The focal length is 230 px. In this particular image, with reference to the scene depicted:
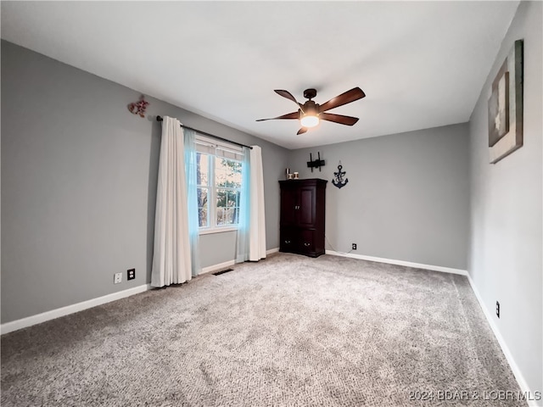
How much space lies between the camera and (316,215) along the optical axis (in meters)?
4.71

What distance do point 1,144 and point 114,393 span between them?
6.95ft

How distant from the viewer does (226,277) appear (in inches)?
133

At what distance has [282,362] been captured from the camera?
161cm

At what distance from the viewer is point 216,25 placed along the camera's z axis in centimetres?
176

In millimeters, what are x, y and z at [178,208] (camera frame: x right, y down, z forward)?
(-1212, 61, 3061)

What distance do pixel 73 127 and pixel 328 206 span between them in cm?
425

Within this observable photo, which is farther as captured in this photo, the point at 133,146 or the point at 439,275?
the point at 439,275

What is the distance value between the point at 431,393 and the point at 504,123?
186cm

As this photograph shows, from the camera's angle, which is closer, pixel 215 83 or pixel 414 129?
pixel 215 83

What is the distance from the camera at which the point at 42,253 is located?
213 centimetres

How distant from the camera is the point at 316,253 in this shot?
15.4 ft

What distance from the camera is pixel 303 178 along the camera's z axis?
539cm

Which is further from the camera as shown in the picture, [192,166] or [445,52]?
[192,166]

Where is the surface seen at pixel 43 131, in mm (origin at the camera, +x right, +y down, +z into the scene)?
(-2077, -654, 2139)

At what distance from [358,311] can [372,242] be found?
7.90 feet

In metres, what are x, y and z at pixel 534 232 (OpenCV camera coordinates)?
(1.44, 0.16, 1.28)

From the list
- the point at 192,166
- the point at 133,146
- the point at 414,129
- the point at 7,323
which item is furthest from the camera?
the point at 414,129

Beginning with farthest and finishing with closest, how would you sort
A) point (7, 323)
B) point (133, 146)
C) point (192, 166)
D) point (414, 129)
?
1. point (414, 129)
2. point (192, 166)
3. point (133, 146)
4. point (7, 323)

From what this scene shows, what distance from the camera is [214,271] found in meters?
3.68

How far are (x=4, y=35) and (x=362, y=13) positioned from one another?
2781 mm

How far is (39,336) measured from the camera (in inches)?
74.6

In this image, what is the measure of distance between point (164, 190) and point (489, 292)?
3.61m
